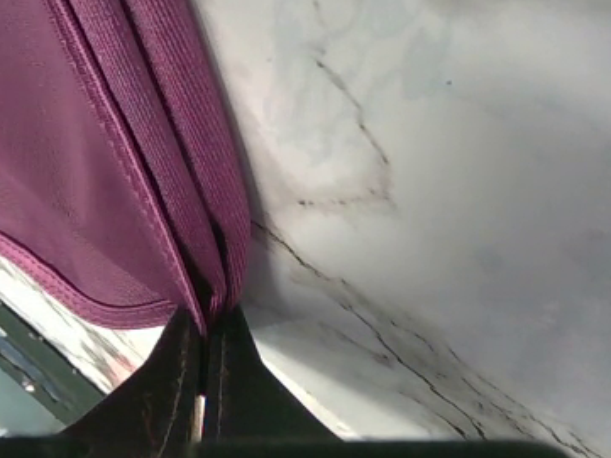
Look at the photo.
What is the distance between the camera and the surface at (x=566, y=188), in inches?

3.0 in

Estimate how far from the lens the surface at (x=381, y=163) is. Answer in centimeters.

8.9 cm

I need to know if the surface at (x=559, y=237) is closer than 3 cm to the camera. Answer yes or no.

no

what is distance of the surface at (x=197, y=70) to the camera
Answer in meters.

0.092 m

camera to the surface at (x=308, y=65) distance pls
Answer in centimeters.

8.3 cm

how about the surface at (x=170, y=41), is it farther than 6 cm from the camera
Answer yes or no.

yes

